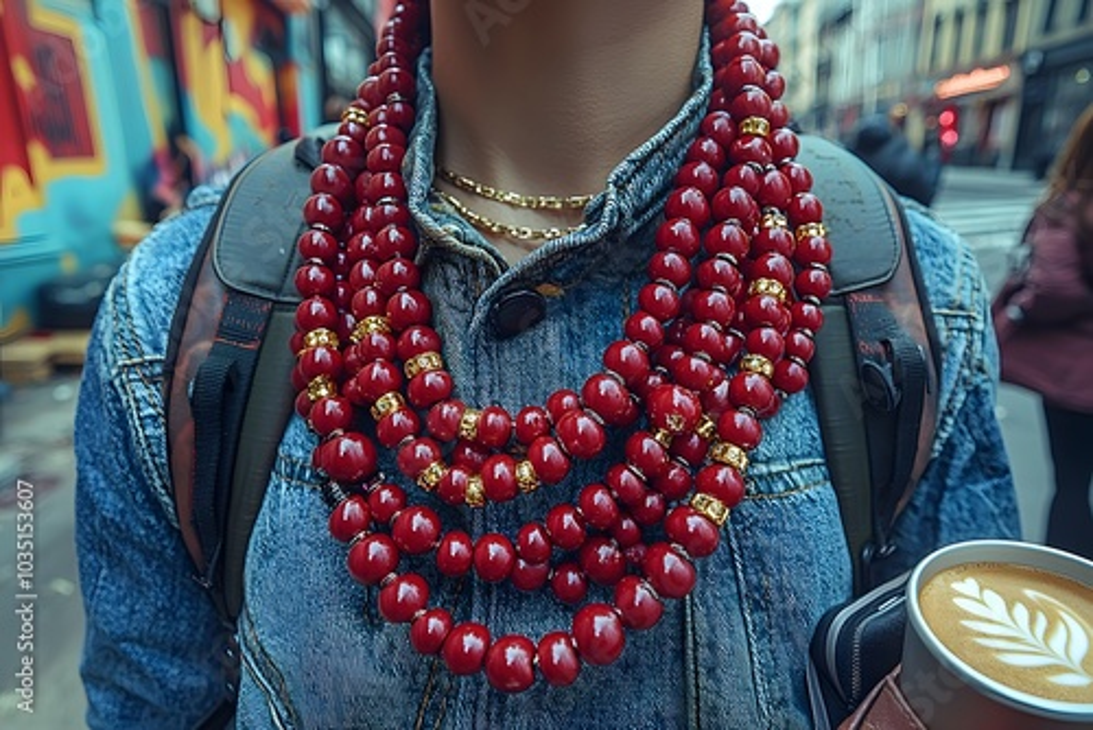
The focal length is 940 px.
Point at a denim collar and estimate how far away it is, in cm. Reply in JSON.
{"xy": [602, 213], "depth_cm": 54.5}
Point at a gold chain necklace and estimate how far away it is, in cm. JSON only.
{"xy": [514, 195], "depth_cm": 59.2}
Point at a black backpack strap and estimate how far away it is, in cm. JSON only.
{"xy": [871, 355], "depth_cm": 56.5}
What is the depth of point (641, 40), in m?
0.559
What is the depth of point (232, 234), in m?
0.603
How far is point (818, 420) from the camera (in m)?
0.567
